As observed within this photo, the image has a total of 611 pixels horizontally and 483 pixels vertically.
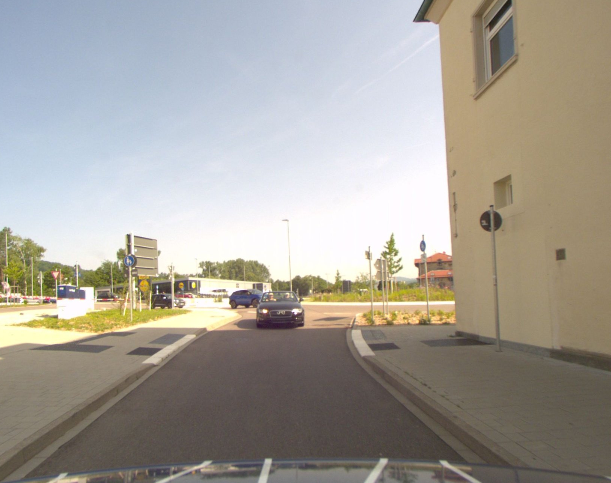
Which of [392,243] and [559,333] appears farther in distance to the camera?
[392,243]

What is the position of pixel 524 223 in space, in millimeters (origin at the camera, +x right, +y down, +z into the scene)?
(3865, -265, 6735)

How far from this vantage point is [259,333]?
11.6 m

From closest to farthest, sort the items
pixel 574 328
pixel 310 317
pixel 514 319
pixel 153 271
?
pixel 574 328 → pixel 514 319 → pixel 310 317 → pixel 153 271

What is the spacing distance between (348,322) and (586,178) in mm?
10523

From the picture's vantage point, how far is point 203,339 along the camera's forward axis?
10.2 meters

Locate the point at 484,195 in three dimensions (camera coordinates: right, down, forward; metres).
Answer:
(3.71, -0.90, 7.95)

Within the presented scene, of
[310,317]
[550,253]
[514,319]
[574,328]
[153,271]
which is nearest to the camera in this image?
[574,328]

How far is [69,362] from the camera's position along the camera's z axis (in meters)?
6.38

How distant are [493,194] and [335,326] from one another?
7.63 m

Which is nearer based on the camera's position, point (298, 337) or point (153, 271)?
point (298, 337)

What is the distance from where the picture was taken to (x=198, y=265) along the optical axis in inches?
2651

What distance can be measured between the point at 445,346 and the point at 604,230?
408 cm

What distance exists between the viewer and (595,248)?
5.37 m

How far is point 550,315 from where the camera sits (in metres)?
6.04

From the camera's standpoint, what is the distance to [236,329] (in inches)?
502

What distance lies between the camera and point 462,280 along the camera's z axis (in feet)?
28.3

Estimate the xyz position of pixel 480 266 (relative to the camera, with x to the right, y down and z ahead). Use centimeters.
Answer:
(375, 61, 793)

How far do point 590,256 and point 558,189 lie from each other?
1200mm

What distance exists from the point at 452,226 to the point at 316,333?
214 inches

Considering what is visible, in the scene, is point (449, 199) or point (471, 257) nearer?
point (471, 257)

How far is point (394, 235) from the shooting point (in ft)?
114

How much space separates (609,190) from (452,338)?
5.34 m
